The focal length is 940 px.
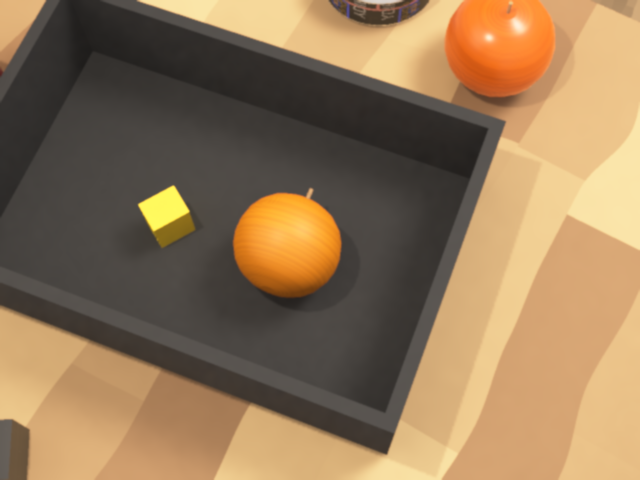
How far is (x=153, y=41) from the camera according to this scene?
622 millimetres

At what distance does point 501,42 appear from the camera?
23.55 inches

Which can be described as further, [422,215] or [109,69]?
[109,69]

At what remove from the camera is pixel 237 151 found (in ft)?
2.096

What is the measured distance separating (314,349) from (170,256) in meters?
0.113

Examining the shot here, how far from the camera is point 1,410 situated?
0.579 meters

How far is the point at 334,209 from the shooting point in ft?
2.042

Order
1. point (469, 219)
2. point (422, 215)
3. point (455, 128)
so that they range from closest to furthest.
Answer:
1. point (469, 219)
2. point (455, 128)
3. point (422, 215)

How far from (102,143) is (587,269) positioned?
0.335m

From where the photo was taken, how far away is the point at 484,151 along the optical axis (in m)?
0.557

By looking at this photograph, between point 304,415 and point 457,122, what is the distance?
19.8cm

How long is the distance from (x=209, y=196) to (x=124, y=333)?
0.133m

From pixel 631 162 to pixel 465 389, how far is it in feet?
0.646

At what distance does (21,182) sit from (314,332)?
0.224 m

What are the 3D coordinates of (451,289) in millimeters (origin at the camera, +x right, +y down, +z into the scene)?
(85, 32, 604)

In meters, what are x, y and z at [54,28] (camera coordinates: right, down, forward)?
(-0.171, -0.136, 0.605)

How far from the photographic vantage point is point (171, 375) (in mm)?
586

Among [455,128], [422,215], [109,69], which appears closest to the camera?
[455,128]

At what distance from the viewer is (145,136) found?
644mm

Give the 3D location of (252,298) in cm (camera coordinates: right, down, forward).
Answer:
(-4.3, 3.7, 60.0)

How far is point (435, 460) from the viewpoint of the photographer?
0.565 m

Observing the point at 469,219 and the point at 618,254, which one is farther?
the point at 618,254
